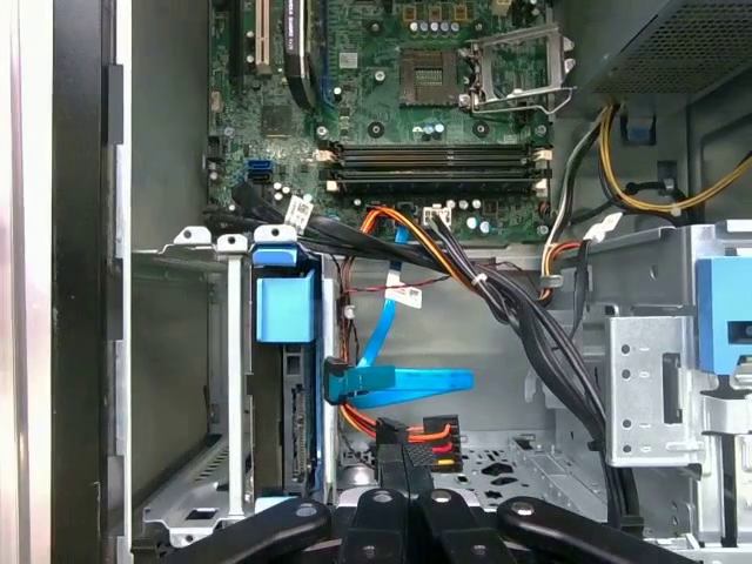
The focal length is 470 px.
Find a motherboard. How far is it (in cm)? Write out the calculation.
Pixel: (341, 111)
Edges: (209, 122), (548, 122)
Apparent span = 548 - 209 = 339 px
True span ≈ 24.3 cm
Distance = focal length × true span / apparent span = 470 × 24.3 / 339 = 33.7 cm
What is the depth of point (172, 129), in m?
0.269
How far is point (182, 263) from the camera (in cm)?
26.4
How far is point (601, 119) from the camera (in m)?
0.322
